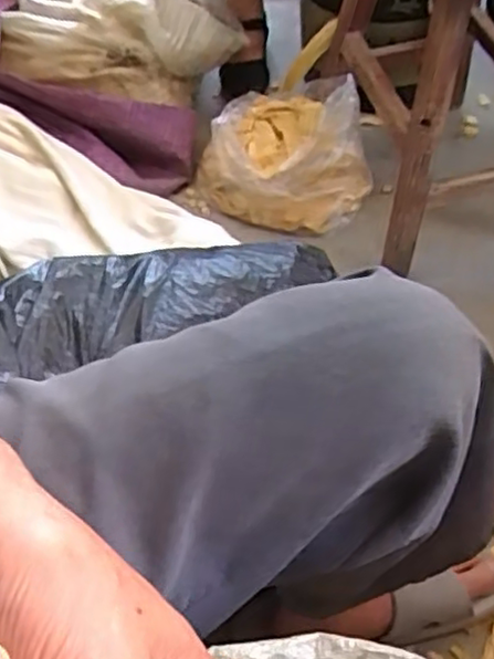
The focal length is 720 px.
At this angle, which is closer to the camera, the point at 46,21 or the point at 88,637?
the point at 88,637

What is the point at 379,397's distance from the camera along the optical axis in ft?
1.090

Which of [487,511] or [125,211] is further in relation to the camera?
[125,211]

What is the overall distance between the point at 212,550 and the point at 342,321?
0.443 feet

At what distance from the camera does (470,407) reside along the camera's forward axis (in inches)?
14.10

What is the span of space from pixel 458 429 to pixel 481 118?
3.510ft

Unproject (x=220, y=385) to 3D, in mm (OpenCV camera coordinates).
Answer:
(-13, 27, 341)

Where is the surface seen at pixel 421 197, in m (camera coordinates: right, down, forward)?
(0.225, -0.167, 0.958)

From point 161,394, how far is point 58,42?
3.242ft

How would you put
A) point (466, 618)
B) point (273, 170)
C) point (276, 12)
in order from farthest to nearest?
1. point (276, 12)
2. point (273, 170)
3. point (466, 618)

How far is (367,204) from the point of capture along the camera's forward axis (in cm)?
115.0

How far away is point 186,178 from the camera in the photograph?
116.5 cm

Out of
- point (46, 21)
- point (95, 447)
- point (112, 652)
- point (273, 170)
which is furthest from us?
point (46, 21)

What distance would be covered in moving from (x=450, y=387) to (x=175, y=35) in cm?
98.9

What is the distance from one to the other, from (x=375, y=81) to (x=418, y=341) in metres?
0.762

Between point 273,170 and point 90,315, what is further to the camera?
point 273,170

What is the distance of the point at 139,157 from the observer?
1.168 meters

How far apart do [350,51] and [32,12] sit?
0.505 metres

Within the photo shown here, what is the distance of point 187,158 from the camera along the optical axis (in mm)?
1166

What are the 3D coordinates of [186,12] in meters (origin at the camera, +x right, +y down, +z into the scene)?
(-0.095, -0.487, 1.174)

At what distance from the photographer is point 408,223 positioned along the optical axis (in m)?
0.987

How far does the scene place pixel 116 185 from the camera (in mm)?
1095

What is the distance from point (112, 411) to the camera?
1.143 feet
